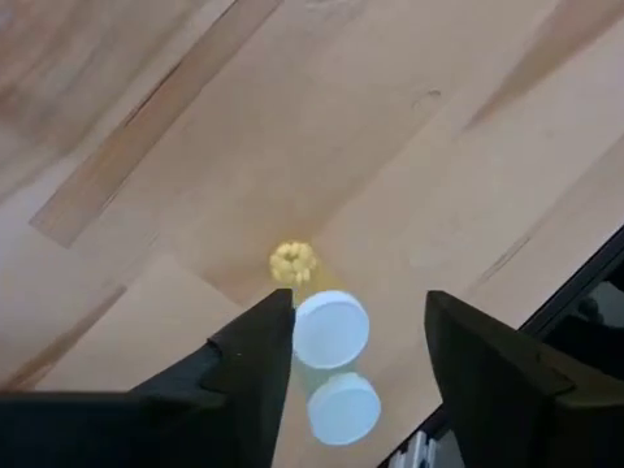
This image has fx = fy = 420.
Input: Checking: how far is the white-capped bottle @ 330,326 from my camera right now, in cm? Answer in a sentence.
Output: By my estimate, the white-capped bottle @ 330,326 is 14 cm from the camera.
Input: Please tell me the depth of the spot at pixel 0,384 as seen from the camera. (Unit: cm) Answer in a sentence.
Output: The picture puts the spot at pixel 0,384 at a depth of 19 cm.
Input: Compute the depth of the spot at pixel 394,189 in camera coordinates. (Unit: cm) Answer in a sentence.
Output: The spot at pixel 394,189 appears at a camera distance of 20 cm.
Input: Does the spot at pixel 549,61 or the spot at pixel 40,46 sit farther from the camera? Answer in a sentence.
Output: Looking at the spot at pixel 549,61 and the spot at pixel 40,46, the one further back is the spot at pixel 549,61.
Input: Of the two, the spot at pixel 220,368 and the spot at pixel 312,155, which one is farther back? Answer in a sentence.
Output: Seen from the camera, of the spot at pixel 220,368 and the spot at pixel 312,155 the further one is the spot at pixel 312,155.
